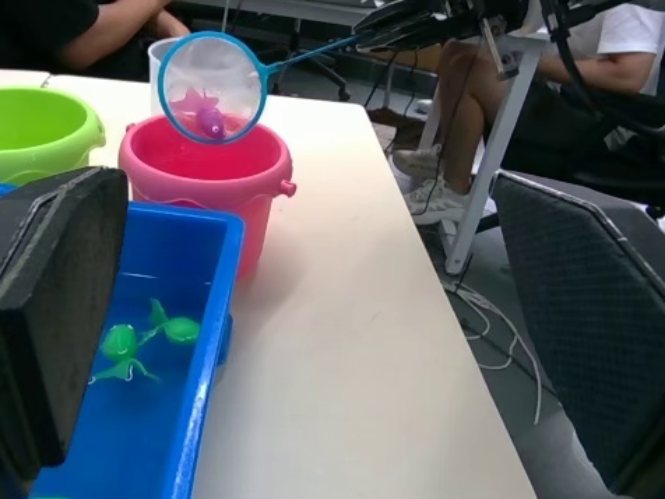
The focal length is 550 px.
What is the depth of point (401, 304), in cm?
38.5
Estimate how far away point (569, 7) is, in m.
0.352
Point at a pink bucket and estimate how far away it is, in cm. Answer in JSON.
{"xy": [259, 178], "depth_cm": 32.3}
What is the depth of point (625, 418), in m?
0.066
